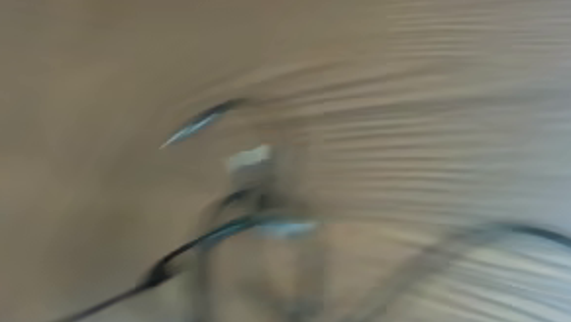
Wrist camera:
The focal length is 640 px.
How much farther into the scene does the spot at <242, 107> lie than the spot at <393, 254>, in millimetres? Leave out the unit.
105
What depth would a depth sensor at the camera report for the spot at <556, 228>, in millimetres? Leave out the unit.
398
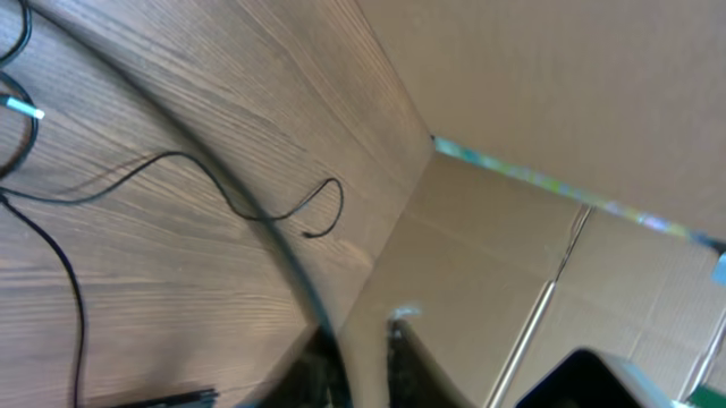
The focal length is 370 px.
How much farther into the scene does the spot at <627, 207> lie than the spot at <660, 160>, in millimetres? Leave out the unit.
229
What depth would a depth sensor at the camera report for the spot at <56, 296>, in millimetres? Leave out the unit.
420
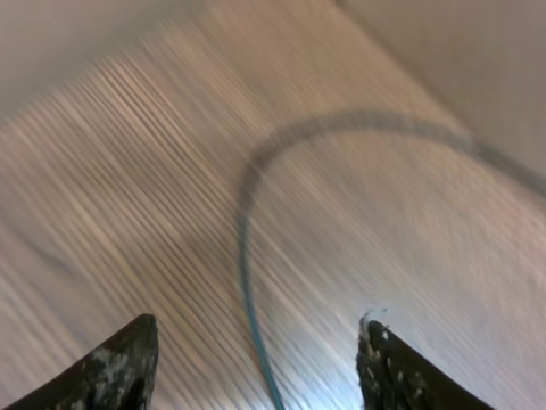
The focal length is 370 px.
How much farther into the scene does the spot at <218, 29> lie than the spot at <65, 382>, in millimetres? Leave out the unit.
193
What depth would a depth sensor at the camera report for the spot at <94, 362>, in millimetres? Leave out the unit.
66
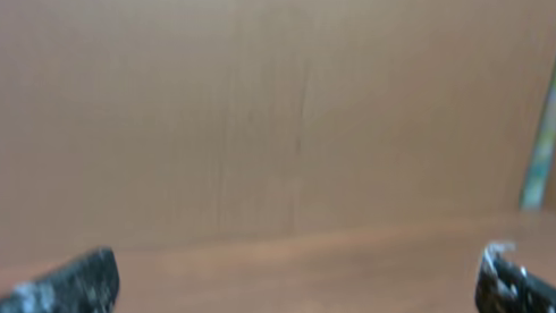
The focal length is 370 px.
How much farther into the scene does the spot at <198, 221> lie than the spot at <275, 294>, in millimetres? Leave out the unit.
127
What depth would a depth sensor at the camera report for the spot at <175, 34>, in millimetres? Leave out the unit.
576
